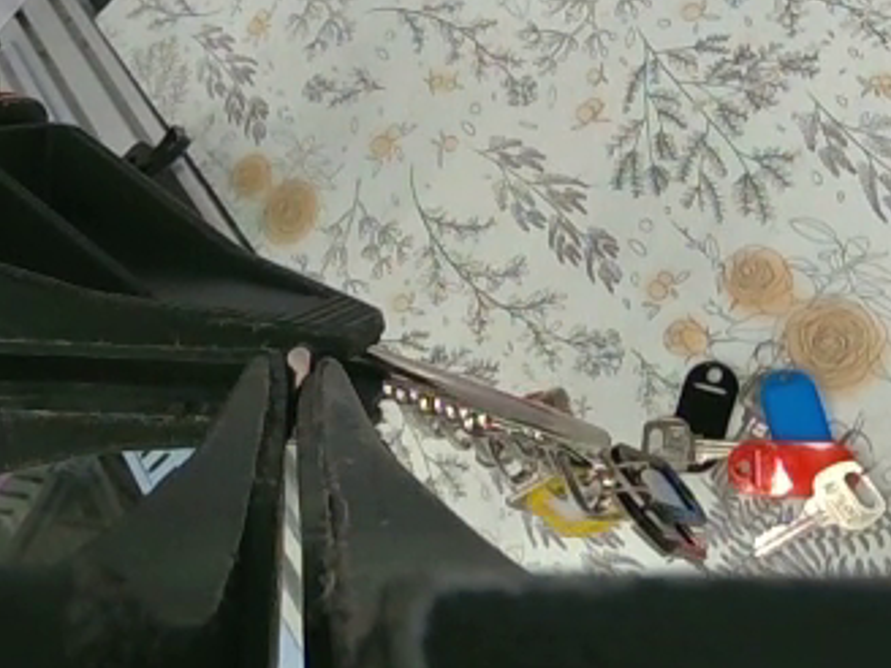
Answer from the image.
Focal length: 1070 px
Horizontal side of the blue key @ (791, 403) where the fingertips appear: left
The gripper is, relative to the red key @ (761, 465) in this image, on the left.
